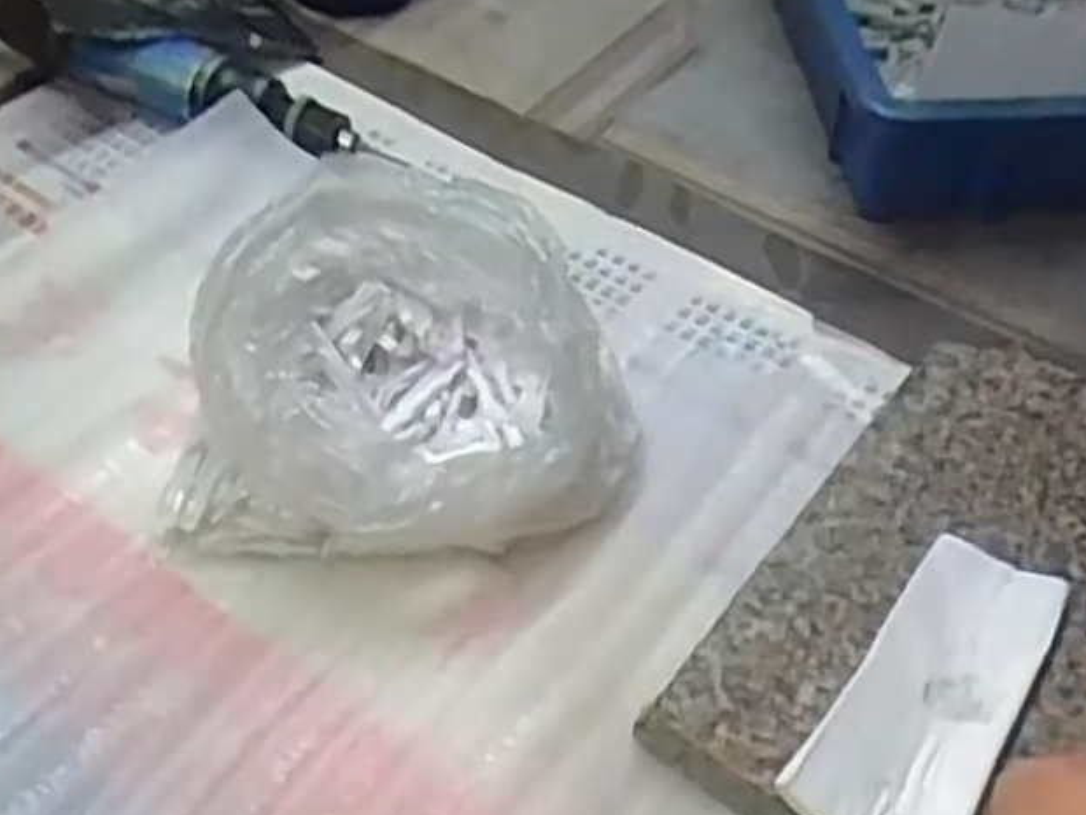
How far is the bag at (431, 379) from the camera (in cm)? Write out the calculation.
Endpoints: (184, 451), (637, 451)
Real span ≈ 17.3 cm
Span in pixels = 637 - 184 = 453 px
Focal length ≈ 1230 px
Depth = focal length * real span / span in pixels = 1230 * 17.3 / 453 = 47.0 cm
